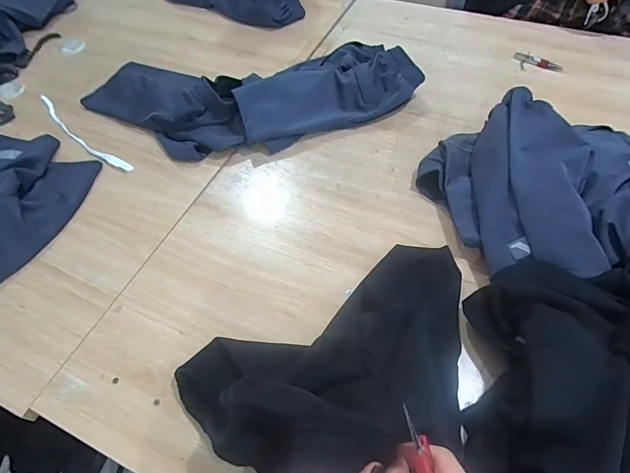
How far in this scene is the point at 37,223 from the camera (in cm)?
62.2

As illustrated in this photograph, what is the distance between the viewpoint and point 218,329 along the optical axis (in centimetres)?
53.2

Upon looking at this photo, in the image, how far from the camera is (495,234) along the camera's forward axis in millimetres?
540

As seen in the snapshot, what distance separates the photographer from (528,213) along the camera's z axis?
0.521 metres

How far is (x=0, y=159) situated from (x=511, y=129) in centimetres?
91.5

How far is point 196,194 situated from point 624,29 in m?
1.092

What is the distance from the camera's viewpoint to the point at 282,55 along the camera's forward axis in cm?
92.3

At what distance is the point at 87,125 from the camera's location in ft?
2.580

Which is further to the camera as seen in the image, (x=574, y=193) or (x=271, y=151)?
(x=271, y=151)

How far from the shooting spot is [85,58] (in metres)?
0.924

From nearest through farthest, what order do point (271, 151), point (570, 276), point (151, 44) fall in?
point (570, 276) < point (271, 151) < point (151, 44)

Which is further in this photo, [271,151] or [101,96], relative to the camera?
[101,96]

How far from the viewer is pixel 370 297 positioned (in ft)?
1.684

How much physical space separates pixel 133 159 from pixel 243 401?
0.580m

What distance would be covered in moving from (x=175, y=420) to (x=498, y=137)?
24.33 inches

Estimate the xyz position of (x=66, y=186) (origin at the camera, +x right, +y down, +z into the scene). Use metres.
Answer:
(-0.442, -0.089, 0.678)

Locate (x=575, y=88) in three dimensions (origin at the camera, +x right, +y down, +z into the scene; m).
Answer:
(0.543, -0.308, 0.793)

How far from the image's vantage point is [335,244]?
0.608 meters

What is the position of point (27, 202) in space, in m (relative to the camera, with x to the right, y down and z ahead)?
(-0.476, -0.056, 0.632)

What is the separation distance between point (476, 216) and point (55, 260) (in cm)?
66.6

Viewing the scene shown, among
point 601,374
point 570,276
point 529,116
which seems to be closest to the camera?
point 601,374

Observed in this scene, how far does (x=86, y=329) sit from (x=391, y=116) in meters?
0.650

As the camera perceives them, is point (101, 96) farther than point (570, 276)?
Yes
